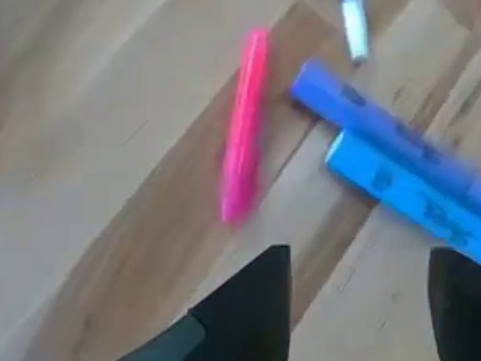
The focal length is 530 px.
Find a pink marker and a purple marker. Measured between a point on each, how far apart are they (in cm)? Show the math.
Pink marker: pixel (242, 122), depth ≈ 22.6 cm
Purple marker: pixel (398, 143), depth ≈ 23.6 cm
Difference in the image plane ≈ 6.9 cm
Depth difference = 23.6 - 22.6 = 1.0 cm
Total distance = √(difference in the image plane² + depth difference²) = √(6.9² + 1.0²) = 7.0 cm
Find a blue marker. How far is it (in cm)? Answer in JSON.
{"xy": [437, 217], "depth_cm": 23.5}
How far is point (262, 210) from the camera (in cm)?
23.0
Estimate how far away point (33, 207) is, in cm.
20.7
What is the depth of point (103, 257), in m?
0.210
